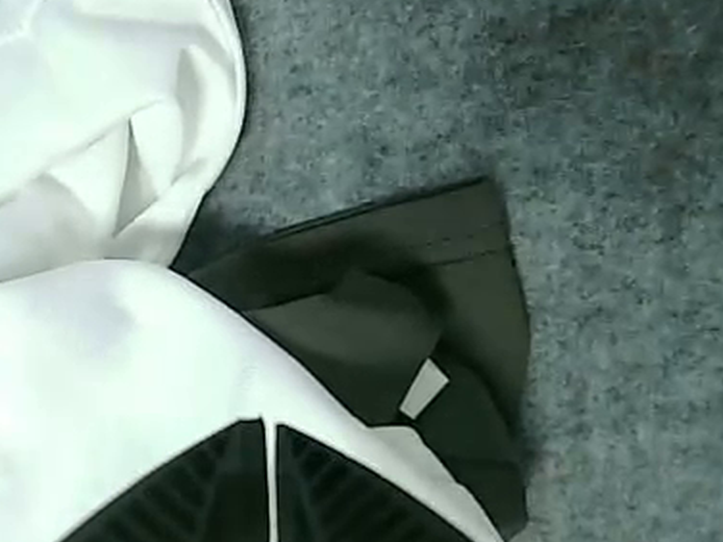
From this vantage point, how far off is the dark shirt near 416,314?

0.211 m

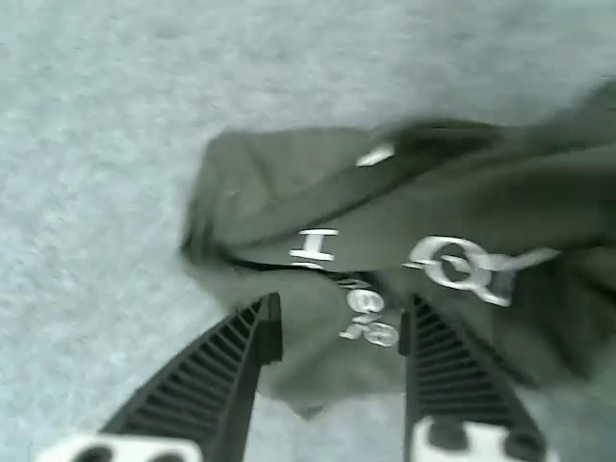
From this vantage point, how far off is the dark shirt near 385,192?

0.216 m

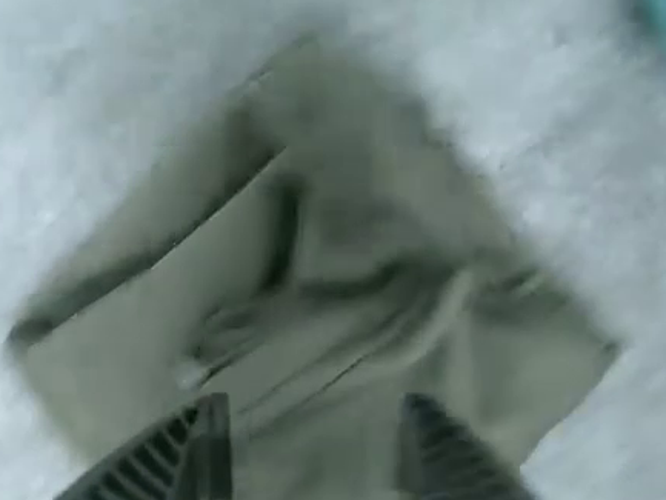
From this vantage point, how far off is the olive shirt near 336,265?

0.224 m

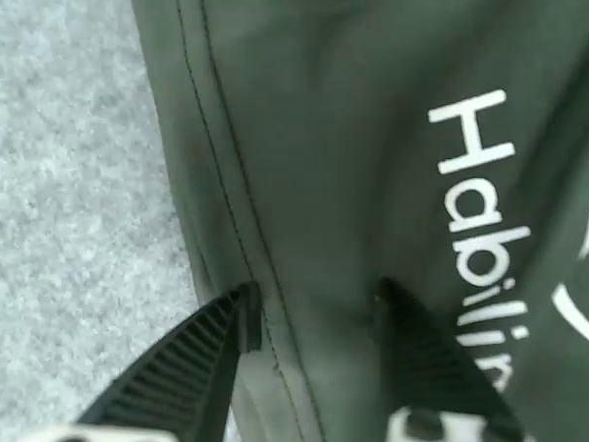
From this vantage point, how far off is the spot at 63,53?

0.119 m

